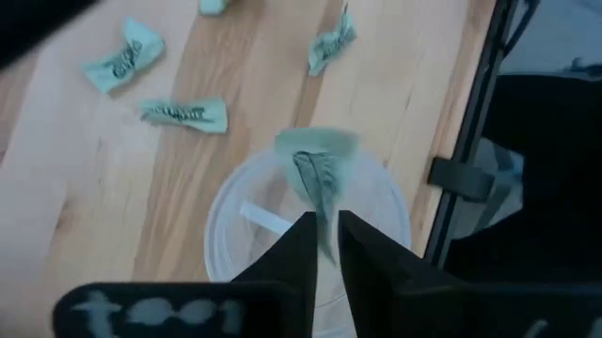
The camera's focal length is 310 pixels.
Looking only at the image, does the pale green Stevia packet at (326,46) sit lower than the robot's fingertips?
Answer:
No.
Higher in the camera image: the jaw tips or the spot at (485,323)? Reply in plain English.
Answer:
The jaw tips are higher in the camera image.
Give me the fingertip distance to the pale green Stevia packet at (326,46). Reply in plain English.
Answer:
The distance from the fingertips to the pale green Stevia packet at (326,46) is 178 mm.
